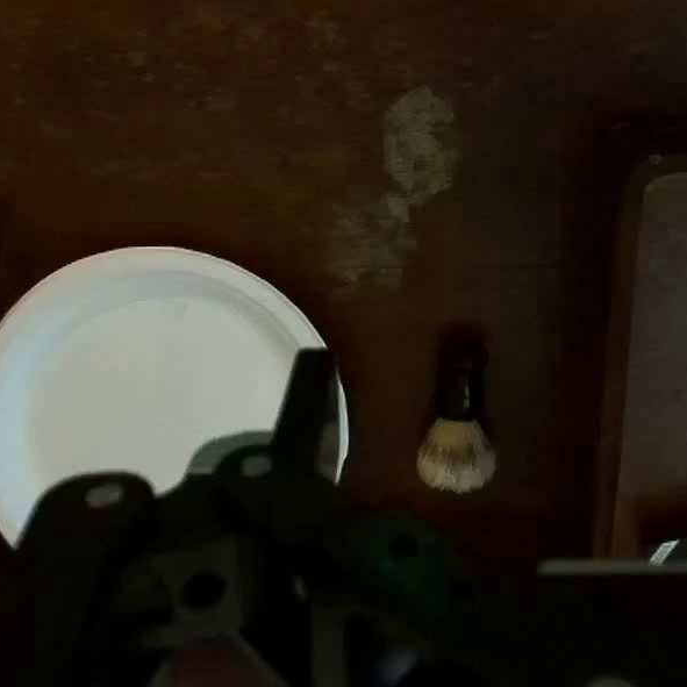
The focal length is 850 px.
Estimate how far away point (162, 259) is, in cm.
58.2
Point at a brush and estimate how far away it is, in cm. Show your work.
Location: (456, 456)
Edge pixels: (451, 490), (478, 335)
Size in the image = √((478 − 451)² + (490 − 335)²) = 157 px
Real size ≈ 11.3 cm
Distance from the camera = focal length × real size ÷ size in the image = 850 × 11.3 ÷ 157 = 61.2 cm
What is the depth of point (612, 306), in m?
0.49
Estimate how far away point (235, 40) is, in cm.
56.0
